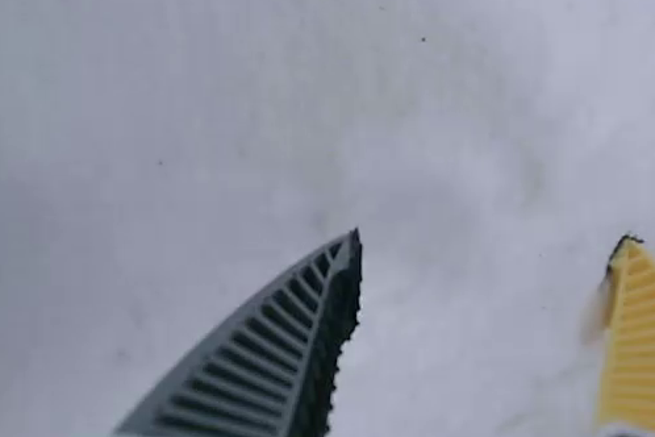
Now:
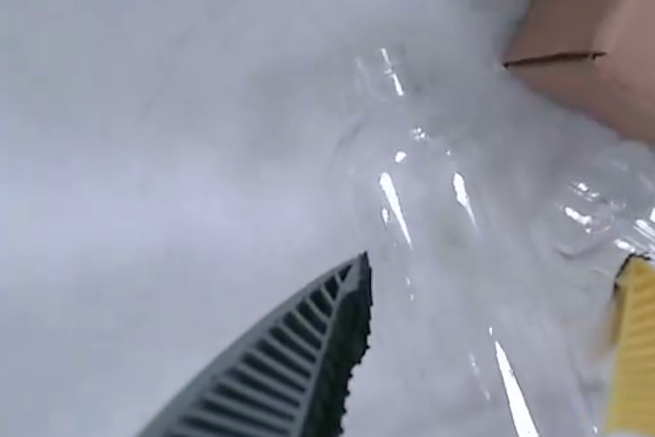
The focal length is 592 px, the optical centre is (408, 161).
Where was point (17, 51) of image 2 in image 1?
[410, 360]
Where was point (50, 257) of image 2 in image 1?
out of view
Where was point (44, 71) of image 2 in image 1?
[424, 383]
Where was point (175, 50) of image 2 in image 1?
[540, 396]
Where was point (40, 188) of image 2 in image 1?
out of view
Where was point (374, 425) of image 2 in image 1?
out of view
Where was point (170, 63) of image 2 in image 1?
[531, 407]
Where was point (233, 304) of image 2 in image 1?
out of view
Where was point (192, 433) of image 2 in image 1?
on the gripper
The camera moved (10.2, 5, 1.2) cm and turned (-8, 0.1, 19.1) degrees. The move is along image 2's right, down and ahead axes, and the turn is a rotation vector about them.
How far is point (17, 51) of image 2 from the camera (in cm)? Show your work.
Match in image 1: (410, 360)
Lens distortion: small
With the camera's turn undone = (410, 360) rotated by (8, -0.1, -19.1) degrees = (458, 262)
Disparity in x = 458 - 17 = 441 px
Pixels from centre = 458 - 408 = 50 px
Depth = (focal length * move right - pixels from centre * move ahead) / disparity = (592 * 10.2 - 50 * 1.2) / 441 = (6038.4 - 60) / 441 = 5978.4 / 441 = 13.6 cm
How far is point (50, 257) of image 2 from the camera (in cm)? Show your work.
Match in image 1: out of view, so can't triangulate
Estimated depth: about 14.4 cm
